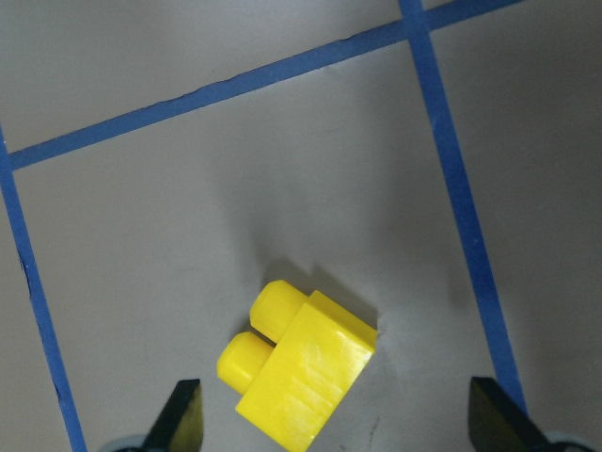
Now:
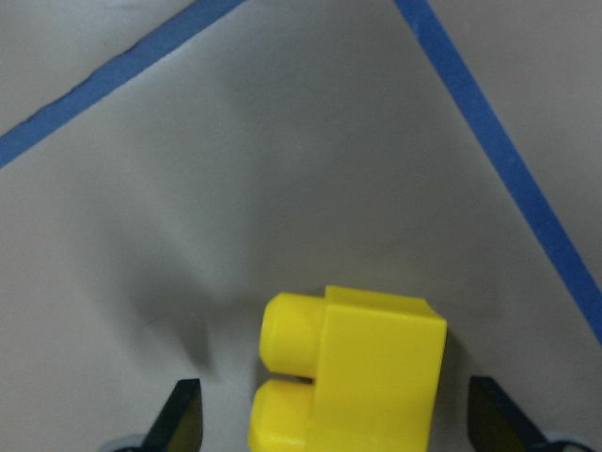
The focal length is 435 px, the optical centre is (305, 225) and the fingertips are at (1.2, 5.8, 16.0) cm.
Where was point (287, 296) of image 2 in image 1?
[284, 283]
